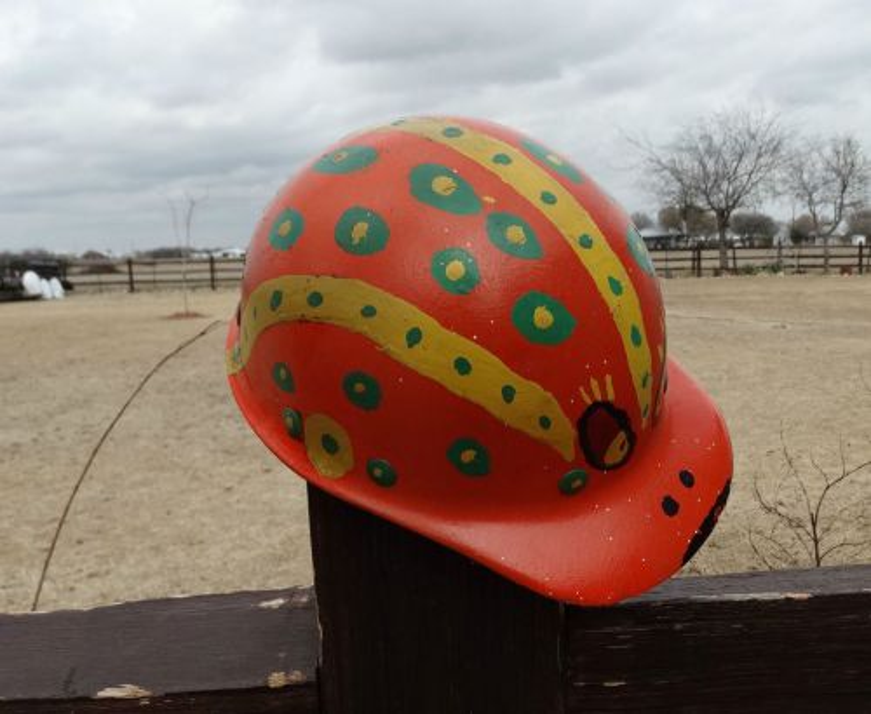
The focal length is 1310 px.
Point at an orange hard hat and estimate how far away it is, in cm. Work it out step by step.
Pixel: (478, 359)
Opposite edges: (286, 185), (690, 554)
Size in pixels = √((690 - 286)² + (554 - 185)²) = 547 px
Physical size ≈ 27.0 cm
Distance from the camera = focal length × physical size / size in pixels = 1310 × 27.0 / 547 = 64.7 cm
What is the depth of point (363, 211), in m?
0.65
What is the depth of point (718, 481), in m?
0.69
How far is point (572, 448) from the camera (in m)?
0.65
